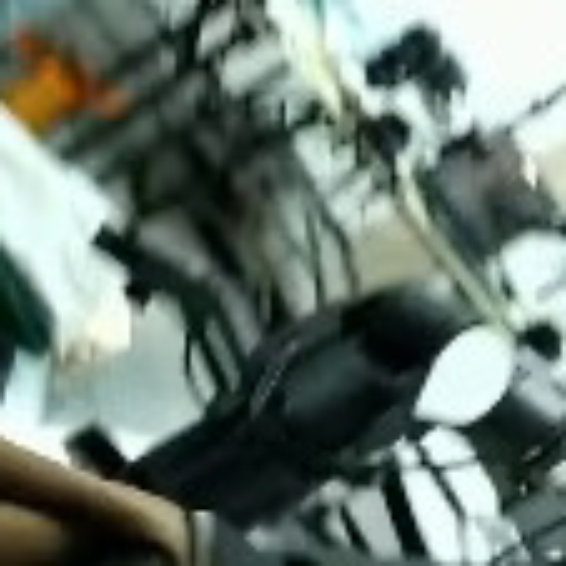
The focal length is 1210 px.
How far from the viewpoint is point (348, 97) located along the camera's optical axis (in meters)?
2.937

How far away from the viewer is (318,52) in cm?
290.6

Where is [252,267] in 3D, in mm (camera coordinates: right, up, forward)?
(-104, 51, 4147)

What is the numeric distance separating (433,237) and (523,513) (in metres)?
1.361

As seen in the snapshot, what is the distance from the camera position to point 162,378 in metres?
1.177

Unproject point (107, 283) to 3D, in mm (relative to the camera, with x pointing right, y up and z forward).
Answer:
(-145, 0, 994)

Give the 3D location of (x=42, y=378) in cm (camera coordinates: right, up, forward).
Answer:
(-19.2, -7.6, 94.9)

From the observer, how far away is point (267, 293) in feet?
13.564

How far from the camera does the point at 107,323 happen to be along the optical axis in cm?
102.9

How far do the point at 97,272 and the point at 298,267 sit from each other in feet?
11.502

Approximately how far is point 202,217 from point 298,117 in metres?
1.180

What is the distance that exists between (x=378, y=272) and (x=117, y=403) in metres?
3.894

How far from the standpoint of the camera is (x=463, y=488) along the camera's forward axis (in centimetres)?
185.6

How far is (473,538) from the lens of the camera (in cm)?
177.6

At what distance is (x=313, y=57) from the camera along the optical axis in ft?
9.299

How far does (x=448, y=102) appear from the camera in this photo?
3.056 m
